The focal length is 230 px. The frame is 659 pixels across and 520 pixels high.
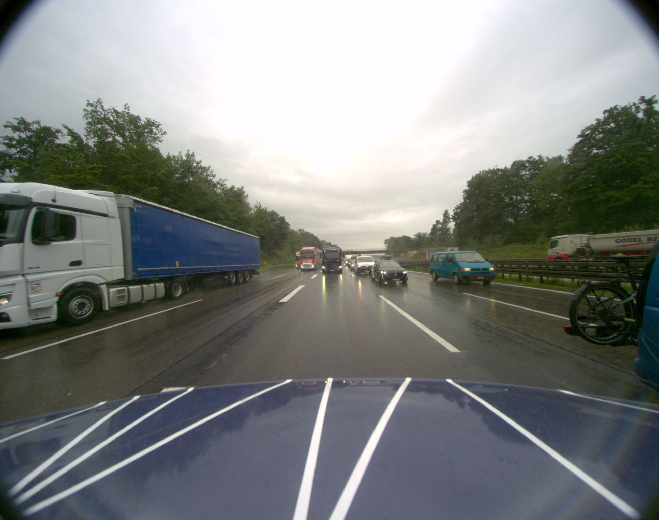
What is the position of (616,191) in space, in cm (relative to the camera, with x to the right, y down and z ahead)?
(4219, -1047, 3422)

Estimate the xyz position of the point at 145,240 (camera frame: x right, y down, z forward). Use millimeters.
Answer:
(-6768, -806, 8439)

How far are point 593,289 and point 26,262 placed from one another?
10277 millimetres

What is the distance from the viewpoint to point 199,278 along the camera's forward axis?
38.4 feet

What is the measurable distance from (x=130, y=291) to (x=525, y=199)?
76.9m

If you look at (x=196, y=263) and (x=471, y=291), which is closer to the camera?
(x=196, y=263)

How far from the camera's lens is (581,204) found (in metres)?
39.4

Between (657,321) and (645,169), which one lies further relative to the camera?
(645,169)

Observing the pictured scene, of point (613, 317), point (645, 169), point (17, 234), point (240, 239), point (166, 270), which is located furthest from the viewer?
point (645, 169)

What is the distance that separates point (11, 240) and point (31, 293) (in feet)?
8.61

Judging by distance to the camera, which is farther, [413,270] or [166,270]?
[413,270]

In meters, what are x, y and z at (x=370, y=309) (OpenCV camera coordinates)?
(1.34, 1.57, 7.82)

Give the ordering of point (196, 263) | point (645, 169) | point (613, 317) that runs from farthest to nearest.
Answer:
point (645, 169), point (196, 263), point (613, 317)

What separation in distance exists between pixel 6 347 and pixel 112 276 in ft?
8.38

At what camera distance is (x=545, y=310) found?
307 cm

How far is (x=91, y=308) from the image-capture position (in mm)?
6495

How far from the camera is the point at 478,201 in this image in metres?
70.7

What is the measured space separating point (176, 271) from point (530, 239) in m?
74.0

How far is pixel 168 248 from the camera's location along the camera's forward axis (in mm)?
9581

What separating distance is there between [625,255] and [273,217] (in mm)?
69373

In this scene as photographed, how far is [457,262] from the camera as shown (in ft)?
45.1

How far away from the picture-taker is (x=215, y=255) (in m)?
13.3

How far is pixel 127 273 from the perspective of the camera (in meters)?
7.84
